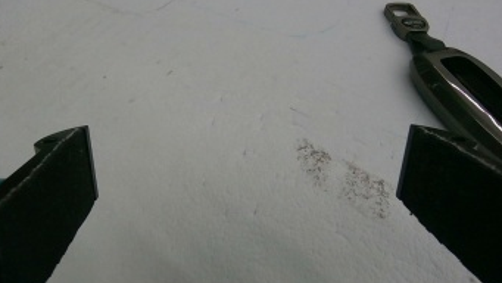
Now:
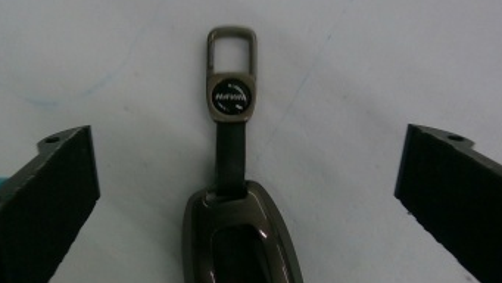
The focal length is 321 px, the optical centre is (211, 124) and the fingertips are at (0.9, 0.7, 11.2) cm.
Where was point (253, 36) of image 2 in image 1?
[411, 5]
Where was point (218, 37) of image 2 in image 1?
[392, 7]
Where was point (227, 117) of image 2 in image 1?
[414, 29]
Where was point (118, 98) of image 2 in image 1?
[341, 34]
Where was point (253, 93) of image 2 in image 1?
[425, 21]
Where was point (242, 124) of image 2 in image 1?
[424, 32]
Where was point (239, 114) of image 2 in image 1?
[421, 28]
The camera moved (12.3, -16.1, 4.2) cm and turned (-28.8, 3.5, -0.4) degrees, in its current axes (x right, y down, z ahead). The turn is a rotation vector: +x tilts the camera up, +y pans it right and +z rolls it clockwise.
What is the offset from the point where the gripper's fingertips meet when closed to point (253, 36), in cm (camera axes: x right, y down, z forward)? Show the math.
In image 1: (411, 5)
Lens distortion: small
Corrected for the turn = (411, 5) rotated by (28.8, -3.5, 0.4) degrees = (462, -231)
Parallax in y = -231 - 36 = -267 px
Pixels from centre = -231 - 124 = -355 px
Depth = (focal length · move down - pixels from centre · move ahead) / parallax = (321 · (-16.1) - (-355) · 4.2) / (-267) = (-5168.1 - (-1491)) / (-267) = -3677.1 / (-267) = 13.8 cm
Right of the camera = (x - centre x) · depth / focal length = (253 - 211) · 13.8 / 321 = 1.8 cm
Down from the camera = (y - centre y) · depth / focal length = (36 - 124) · 13.8 / 321 = -3.8 cm
From the fingertips = (right, down, depth) - fingertips = (1.8, -3.8, 13.8) - (0.9, 0.7, 11.2) = (0.9, -4.5, 2.6) cm
Between the fingers? no
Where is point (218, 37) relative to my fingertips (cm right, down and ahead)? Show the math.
In image 1: (392, 7)
Lens distortion: small
Corrected for the turn = (392, 7) rotated by (28.8, -3.5, 0.4) degrees = (436, -229)
Parallax in y = -229 - 37 = -266 px
Pixels from centre = -229 - 124 = -353 px
Depth = (focal length · move down - pixels from centre · move ahead) / parallax = (321 · (-16.1) - (-353) · 4.2) / (-266) = (-5168.1 - (-1482.6)) / (-266) = -3685.5 / (-266) = 13.9 cm
Right of the camera = (x - centre x) · depth / focal length = (218 - 211) · 13.9 / 321 = 0.3 cm
Down from the camera = (y - centre y) · depth / focal length = (37 - 124) · 13.9 / 321 = -3.8 cm
From the fingertips = (right, down, depth) - fingertips = (0.3, -3.8, 13.9) - (0.9, 0.7, 11.2) = (-0.6, -4.5, 2.7) cm
Between the fingers? no
